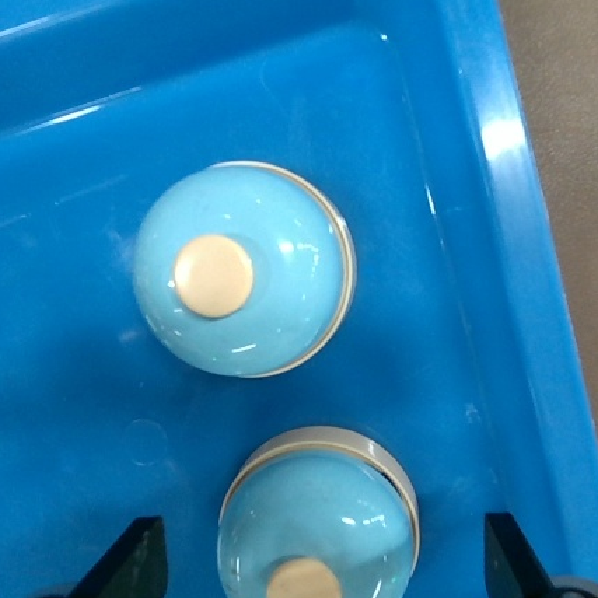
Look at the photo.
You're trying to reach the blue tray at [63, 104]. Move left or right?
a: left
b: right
a
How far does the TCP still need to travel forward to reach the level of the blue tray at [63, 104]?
1.7 cm
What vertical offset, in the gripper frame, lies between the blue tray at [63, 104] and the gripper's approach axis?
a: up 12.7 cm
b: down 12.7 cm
a
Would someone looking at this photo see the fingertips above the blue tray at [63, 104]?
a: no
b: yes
a
